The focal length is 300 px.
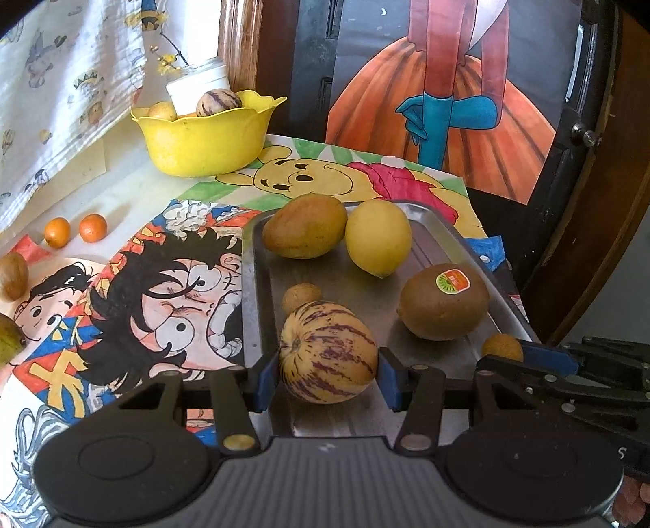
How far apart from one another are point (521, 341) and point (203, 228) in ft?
0.968

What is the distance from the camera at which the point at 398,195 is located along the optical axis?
1.298ft

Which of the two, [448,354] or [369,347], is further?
[448,354]

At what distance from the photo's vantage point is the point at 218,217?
0.982 ft

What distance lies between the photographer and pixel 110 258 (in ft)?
0.758

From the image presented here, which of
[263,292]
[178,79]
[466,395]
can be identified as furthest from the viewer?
[178,79]

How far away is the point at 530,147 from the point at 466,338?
71.1 cm

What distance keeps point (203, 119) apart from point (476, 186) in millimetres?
697

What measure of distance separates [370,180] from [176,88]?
29.7cm

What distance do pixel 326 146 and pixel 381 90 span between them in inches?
10.58

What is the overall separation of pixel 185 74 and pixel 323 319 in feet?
1.138

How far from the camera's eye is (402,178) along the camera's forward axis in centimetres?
43.3

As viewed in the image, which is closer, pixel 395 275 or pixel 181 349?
pixel 181 349

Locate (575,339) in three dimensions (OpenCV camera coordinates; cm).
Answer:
(63.3, 14.7, 56.8)

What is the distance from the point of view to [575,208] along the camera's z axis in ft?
2.057

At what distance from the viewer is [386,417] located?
16.2 cm

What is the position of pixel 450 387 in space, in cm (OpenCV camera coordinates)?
(4.2, 3.6, 9.3)

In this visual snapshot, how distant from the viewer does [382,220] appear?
0.221m

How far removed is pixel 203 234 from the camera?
0.276 m

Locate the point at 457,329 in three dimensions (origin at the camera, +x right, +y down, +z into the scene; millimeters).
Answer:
(82, 30, 176)

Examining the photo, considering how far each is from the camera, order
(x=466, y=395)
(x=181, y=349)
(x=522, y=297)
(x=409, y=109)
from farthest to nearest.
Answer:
(x=522, y=297)
(x=409, y=109)
(x=181, y=349)
(x=466, y=395)

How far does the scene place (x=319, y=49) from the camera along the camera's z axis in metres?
0.544
